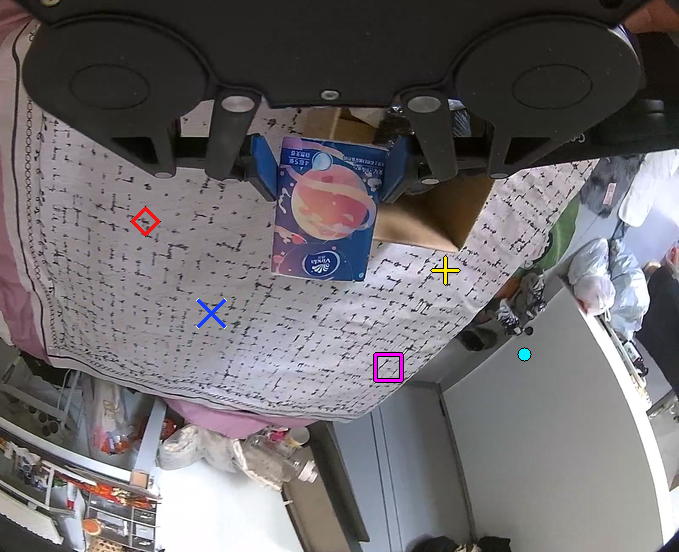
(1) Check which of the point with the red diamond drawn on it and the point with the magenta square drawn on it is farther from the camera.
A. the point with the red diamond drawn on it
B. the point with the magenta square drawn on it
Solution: B
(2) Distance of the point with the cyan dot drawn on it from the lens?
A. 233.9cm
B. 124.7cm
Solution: B
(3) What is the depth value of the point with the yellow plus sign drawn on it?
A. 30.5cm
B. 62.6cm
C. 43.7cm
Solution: C
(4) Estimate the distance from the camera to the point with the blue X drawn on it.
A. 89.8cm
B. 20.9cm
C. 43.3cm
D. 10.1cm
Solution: C
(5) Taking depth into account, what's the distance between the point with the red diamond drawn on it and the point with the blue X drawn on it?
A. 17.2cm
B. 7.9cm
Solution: A
